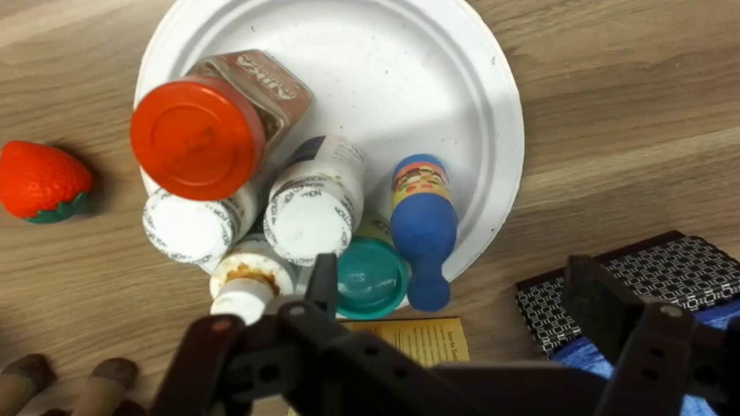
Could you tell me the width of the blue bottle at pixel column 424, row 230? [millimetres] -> 30 mm
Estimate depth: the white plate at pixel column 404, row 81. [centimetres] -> 23.8 cm
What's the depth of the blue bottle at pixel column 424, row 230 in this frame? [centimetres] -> 18.6 cm
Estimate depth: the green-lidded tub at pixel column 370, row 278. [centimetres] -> 23.0 cm
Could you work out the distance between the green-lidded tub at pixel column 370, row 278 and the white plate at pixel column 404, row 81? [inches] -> 4.4 in
